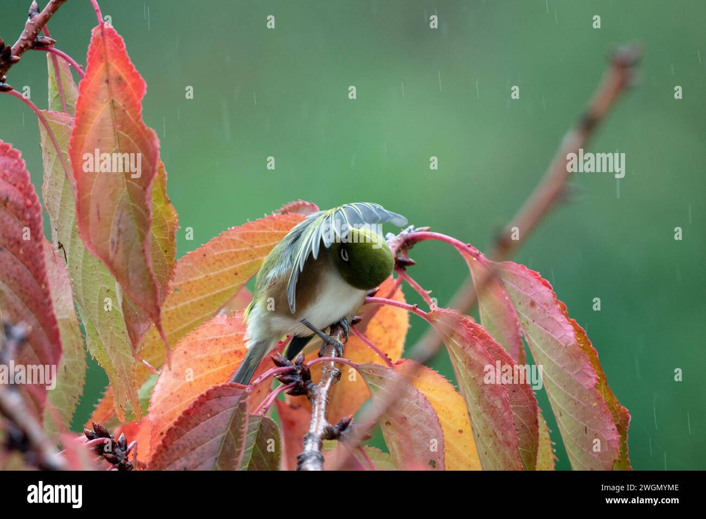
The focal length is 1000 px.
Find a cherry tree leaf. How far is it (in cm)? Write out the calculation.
Location: (86, 270)
Edge pixels: (44, 112), (122, 418)
Span in pixels = √((122 − 44)² + (418 − 112)²) = 316 px
Physical span ≈ 12.6 cm
Distance from the camera = focal length × physical span ÷ span in pixels = 1000 × 12.6 ÷ 316 = 39.9 cm
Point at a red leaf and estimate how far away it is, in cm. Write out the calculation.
Location: (115, 191)
Edge pixels: (100, 26), (155, 323)
Span in pixels = √((155 − 100)² + (323 − 26)²) = 302 px
Physical span ≈ 10.9 cm
Distance from the camera = focal length × physical span ÷ span in pixels = 1000 × 10.9 ÷ 302 = 36.1 cm
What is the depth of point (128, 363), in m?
0.390
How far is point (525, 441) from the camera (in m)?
0.415
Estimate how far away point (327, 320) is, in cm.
55.1
